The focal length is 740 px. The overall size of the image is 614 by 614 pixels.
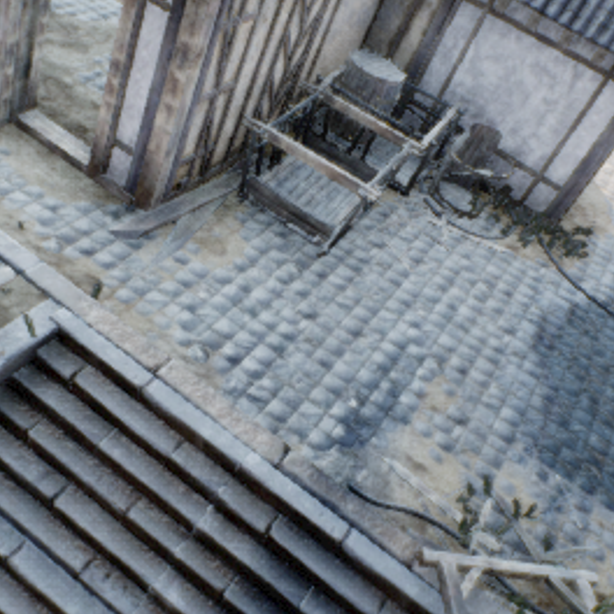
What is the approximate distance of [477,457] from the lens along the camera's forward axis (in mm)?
7942

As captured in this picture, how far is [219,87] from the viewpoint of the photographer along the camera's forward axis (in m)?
8.29

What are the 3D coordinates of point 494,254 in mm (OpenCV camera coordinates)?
(2674, -782, 10956)

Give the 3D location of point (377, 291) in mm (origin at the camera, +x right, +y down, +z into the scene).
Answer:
(850, -206, 9310)

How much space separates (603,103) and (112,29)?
760 centimetres

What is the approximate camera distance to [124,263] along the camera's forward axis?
8.00m

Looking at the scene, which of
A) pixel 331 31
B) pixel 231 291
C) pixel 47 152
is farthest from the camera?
pixel 331 31

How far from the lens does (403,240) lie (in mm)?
10350

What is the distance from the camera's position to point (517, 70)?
36.8 feet

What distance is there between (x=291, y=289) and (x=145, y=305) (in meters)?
1.85

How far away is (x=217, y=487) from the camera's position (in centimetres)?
669

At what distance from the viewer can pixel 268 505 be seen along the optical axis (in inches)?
266

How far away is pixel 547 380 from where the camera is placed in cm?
930

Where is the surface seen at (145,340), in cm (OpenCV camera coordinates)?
(-161, 32, 727)

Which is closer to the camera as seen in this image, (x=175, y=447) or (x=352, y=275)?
(x=175, y=447)

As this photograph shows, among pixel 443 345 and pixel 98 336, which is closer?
pixel 98 336

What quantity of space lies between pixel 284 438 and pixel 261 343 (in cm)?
120

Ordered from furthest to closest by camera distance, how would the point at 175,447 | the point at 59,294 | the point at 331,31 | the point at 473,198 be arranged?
the point at 473,198, the point at 331,31, the point at 59,294, the point at 175,447

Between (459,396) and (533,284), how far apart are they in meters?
3.01

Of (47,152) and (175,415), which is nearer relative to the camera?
(175,415)

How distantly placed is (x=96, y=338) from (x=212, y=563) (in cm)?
235

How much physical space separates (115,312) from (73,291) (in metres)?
0.47

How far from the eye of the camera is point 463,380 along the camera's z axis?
8724mm
